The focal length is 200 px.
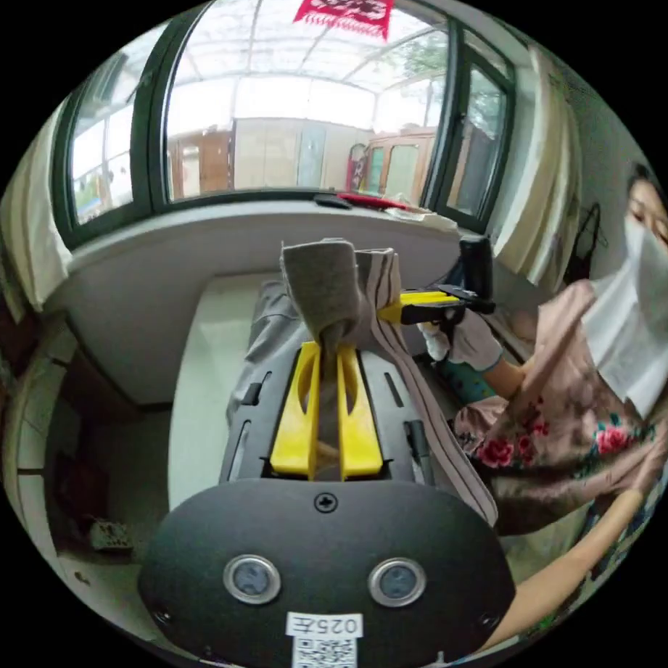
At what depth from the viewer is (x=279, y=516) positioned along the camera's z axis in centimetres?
3.9

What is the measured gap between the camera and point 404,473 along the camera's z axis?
55mm

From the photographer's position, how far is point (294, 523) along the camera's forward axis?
37mm

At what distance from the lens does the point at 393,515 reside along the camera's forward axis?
0.039 meters

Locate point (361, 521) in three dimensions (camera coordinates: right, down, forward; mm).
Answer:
(7, 48, 38)

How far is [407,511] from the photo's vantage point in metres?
0.039

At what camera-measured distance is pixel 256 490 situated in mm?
44

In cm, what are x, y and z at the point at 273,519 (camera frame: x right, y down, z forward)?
(-1.6, 4.8, 3.8)

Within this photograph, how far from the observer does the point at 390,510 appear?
0.132 ft

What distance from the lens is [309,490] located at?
0.150 feet

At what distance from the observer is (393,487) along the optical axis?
0.046 metres
